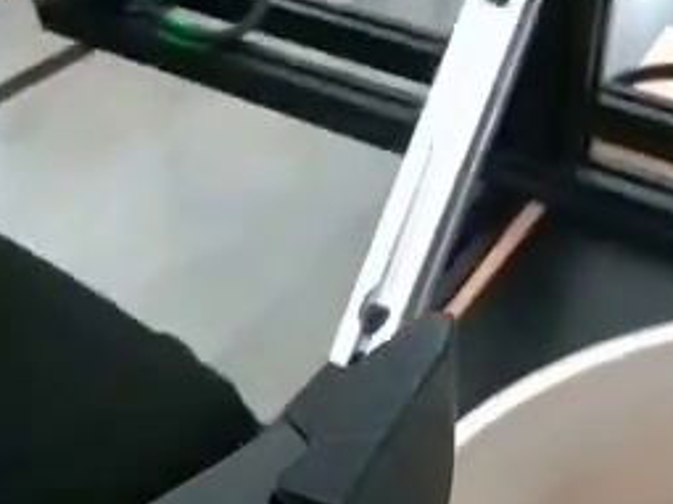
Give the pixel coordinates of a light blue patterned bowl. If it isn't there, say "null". null
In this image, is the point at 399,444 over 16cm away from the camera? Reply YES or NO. NO
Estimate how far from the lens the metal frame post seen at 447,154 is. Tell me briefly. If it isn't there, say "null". The metal frame post seen at 447,154 sits 27.4cm from the camera.
